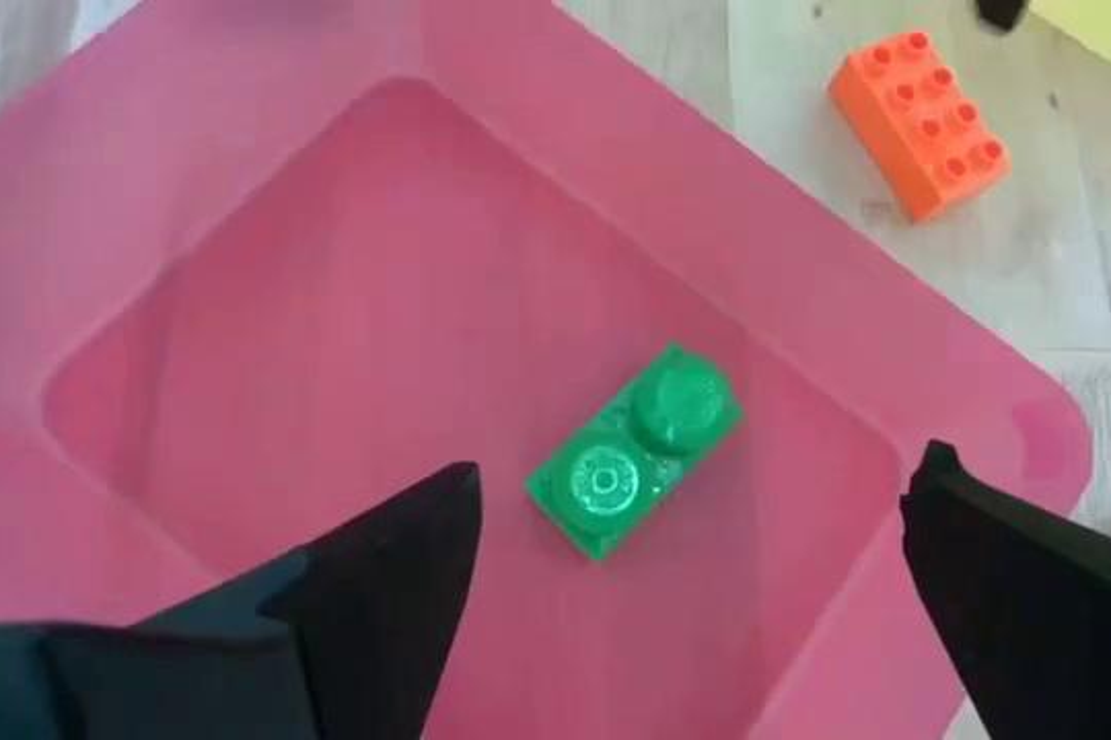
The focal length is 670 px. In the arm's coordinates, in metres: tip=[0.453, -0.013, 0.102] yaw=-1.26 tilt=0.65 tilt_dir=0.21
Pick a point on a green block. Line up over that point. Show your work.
Green block: pixel (632, 457)
Going straight down, the gripper lands at: (639, 517)
Offset right in the image ≈ -0.002 m
Offset up in the image ≈ 0.016 m
Image right, in the arm's axes = (cos(yaw), sin(yaw)) = (cos(-1.26), sin(-1.26)) = (0.306, -0.952)
Image up, in the arm's axes = (-sin(yaw), cos(yaw)) = (0.952, 0.306)
Move = offset right * image right + offset up * image up = -0.002 * (0.306, -0.952) + 0.016 * (0.952, 0.306) = (0.015, 0.007) m
Target = tip + move = (0.453, -0.013) + (0.015, 0.007) = (0.468, -0.006) m
Length of the move = sqrt(0.015^2 + 0.007^2) = 0.017 m
Already lined up (within 0.02 m)? 0.017 < 0.02, so yes
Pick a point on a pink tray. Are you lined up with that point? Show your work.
Pink tray: pixel (208, 186)
Going straight down, the gripper lands at: (639, 517)
Offset right in the image ≈ -0.134 m
Offset up in the image ≈ 0.102 m
Image right, in the arm's axes = (cos(yaw), sin(yaw)) = (cos(-1.26), sin(-1.26)) = (0.306, -0.952)
Image up, in the arm's axes = (-sin(yaw), cos(yaw)) = (0.952, 0.306)
Move = offset right * image right + offset up * image up = -0.134 * (0.306, -0.952) + 0.102 * (0.952, 0.306) = (0.056, 0.159) m
Target = tip + move = (0.453, -0.013) + (0.056, 0.159) = (0.509, 0.146) m
Length of the move = sqrt(0.056^2 + 0.159^2) = 0.169 m
Lined up (within 0.02 m)? 0.169 >= 0.02, so no
